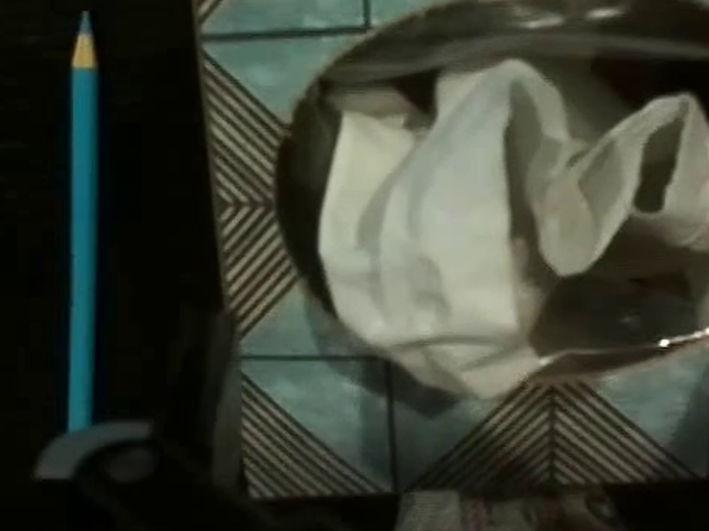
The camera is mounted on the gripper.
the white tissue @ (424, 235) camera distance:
161 millimeters
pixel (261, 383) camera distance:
203 millimeters
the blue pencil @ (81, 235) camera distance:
326 millimeters
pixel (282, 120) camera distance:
184 millimeters
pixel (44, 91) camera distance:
315 millimeters
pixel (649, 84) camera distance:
188 millimeters
